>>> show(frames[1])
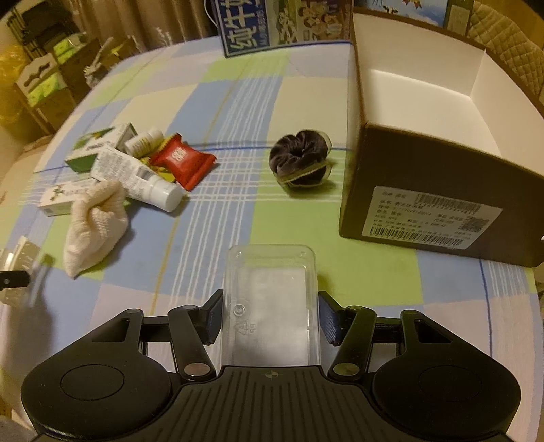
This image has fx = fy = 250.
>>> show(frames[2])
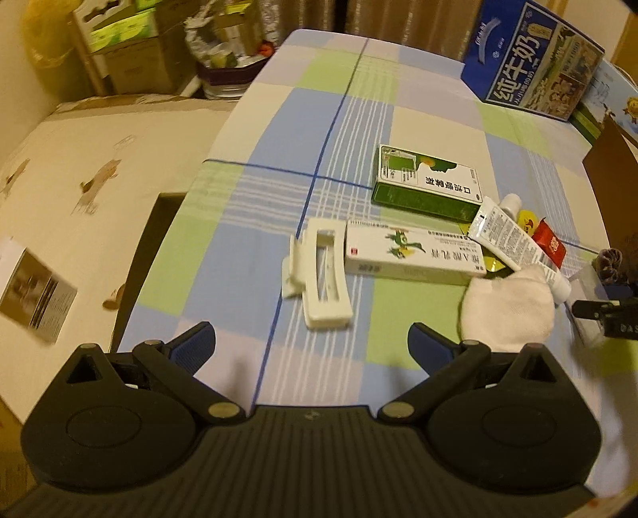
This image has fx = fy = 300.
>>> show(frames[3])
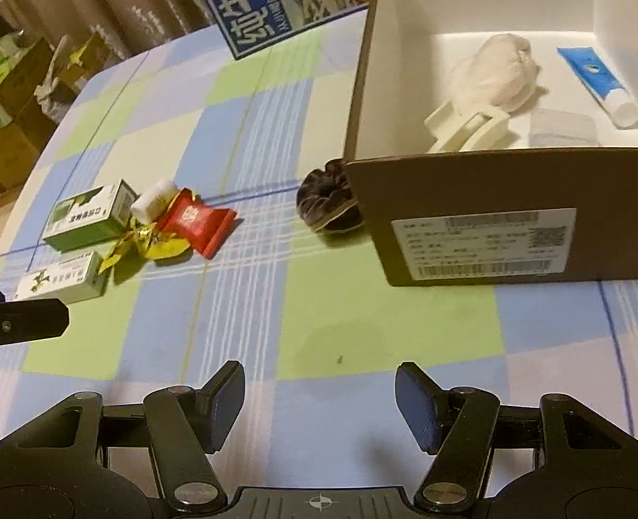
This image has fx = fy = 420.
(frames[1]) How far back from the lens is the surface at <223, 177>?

Roughly 262 millimeters.

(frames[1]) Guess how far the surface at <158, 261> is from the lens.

Roughly 220 millimeters from the viewpoint.

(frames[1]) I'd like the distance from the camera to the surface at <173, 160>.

Around 256 millimeters.

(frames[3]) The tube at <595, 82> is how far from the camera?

That's 317 millimeters.

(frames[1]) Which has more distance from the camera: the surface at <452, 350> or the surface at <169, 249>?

The surface at <169, 249> lies farther out.

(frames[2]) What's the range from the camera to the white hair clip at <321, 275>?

Depth: 226 millimeters.

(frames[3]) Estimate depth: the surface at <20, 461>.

54 millimeters.

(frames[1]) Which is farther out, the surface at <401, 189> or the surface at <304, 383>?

The surface at <401, 189> is further away.

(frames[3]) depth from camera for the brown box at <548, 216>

The brown box at <548, 216> sits about 200 millimeters away.

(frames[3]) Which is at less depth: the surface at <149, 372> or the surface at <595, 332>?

The surface at <595, 332> is closer to the camera.

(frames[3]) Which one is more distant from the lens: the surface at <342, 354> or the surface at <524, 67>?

The surface at <524, 67> sits farther back.

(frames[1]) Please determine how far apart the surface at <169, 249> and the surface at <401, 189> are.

199 millimeters or so.

